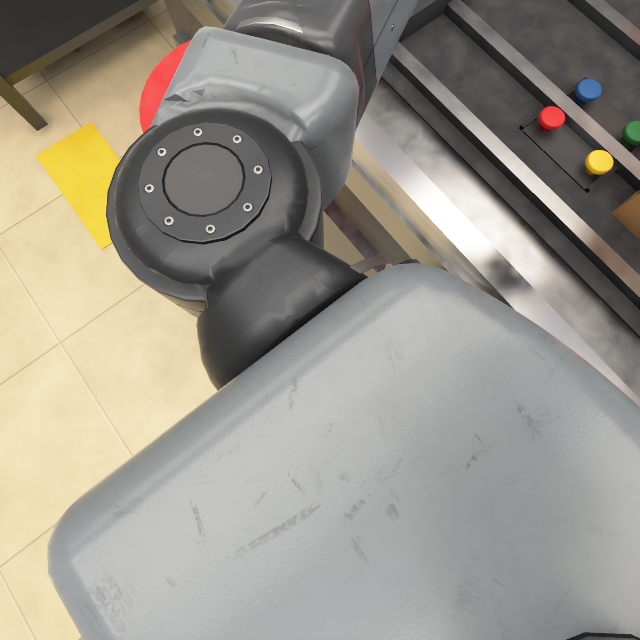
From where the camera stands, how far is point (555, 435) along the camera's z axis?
11.2 centimetres

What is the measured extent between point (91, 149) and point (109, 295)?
2.409ft

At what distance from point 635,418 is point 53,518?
1.863m

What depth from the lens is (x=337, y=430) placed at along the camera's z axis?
11.2 cm

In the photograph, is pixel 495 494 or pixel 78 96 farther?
pixel 78 96

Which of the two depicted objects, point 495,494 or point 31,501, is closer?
point 495,494

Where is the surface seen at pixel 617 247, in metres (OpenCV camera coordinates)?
(0.537, -0.131, 0.682)

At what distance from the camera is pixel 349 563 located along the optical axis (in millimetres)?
104

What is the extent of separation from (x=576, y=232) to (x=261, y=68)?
0.676 m

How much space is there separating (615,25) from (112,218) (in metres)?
1.063

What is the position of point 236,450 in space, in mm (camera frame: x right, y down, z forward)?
(-25, 38, 111)

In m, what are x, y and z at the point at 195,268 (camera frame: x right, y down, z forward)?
(-0.057, -0.023, 0.172)

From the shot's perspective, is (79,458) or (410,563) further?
(79,458)

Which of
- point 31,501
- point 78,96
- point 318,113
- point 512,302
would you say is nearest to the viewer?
point 318,113

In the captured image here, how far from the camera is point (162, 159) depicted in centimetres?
17.7

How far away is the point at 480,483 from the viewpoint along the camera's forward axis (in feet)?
0.357

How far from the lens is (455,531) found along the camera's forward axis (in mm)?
106

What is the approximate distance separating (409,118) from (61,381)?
1.604 m

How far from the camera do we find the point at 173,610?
102mm

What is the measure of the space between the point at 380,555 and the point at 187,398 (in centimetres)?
154.5

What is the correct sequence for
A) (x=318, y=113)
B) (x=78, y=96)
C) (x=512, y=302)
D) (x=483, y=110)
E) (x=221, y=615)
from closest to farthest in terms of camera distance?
1. (x=221, y=615)
2. (x=318, y=113)
3. (x=512, y=302)
4. (x=483, y=110)
5. (x=78, y=96)

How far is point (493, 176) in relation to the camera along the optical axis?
715 millimetres

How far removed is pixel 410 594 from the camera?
4.04 inches
